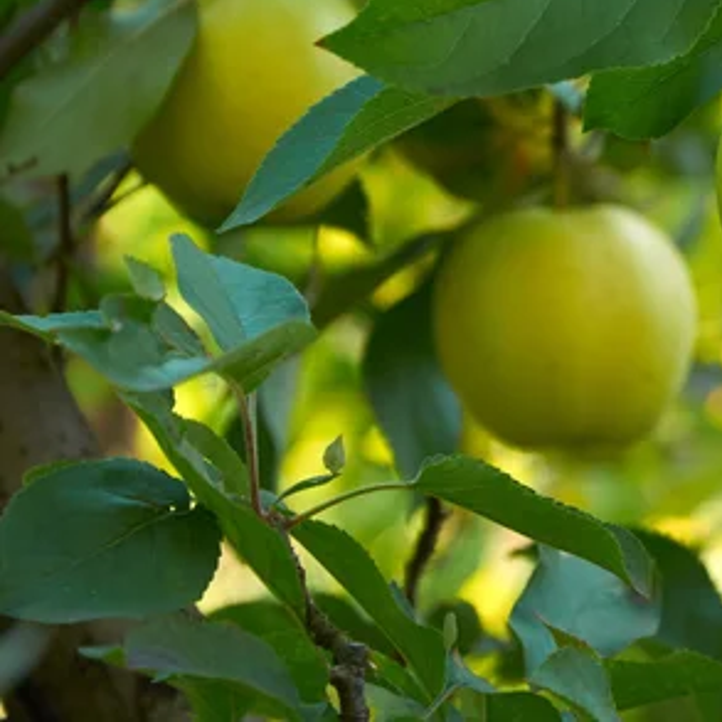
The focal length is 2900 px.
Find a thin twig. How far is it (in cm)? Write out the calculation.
Position in the image: (425, 548)
Edge pixels: (412, 607), (437, 501)
Size in pixels = sqrt((437 - 412)^2 + (607 - 501)^2) = 109 px
Physical size: about 2.8 cm
Distance from the camera = focal length * physical size / size in pixels = 2900 * 2.8 / 109 = 74.5 cm
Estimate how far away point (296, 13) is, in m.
0.796
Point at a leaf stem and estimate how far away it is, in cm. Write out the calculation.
Position in the image: (343, 498)
Edge pixels: (284, 523), (405, 481)
Size in pixels = sqrt((405 - 284)^2 + (523 - 481)^2) = 128 px
Physical size: about 2.7 cm
Distance from the camera = focal length * physical size / size in pixels = 2900 * 2.7 / 128 = 61.2 cm
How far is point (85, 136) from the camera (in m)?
0.776
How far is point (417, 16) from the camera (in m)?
0.569
